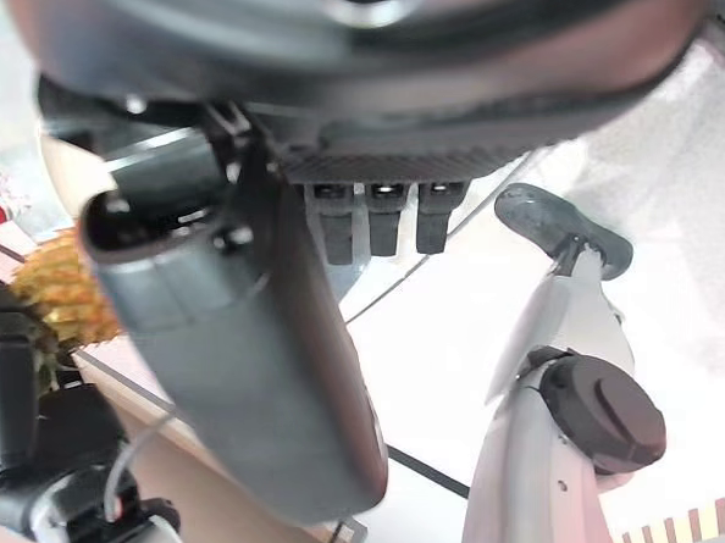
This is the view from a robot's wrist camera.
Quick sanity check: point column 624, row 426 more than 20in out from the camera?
No
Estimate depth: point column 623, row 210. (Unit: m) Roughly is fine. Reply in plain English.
Point column 623, row 210 appears at a camera distance of 0.54m.
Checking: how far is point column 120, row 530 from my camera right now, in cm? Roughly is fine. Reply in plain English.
The distance between the lens and point column 120, row 530 is 20cm.
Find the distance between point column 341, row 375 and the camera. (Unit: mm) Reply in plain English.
The distance from the camera to point column 341, row 375 is 76mm.
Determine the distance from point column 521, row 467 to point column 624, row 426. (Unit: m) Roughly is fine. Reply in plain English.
The straight-line distance between point column 521, row 467 and point column 624, row 426 is 0.08m.
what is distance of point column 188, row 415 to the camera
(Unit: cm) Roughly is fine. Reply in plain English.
Point column 188, row 415 lies at roughly 7cm from the camera.
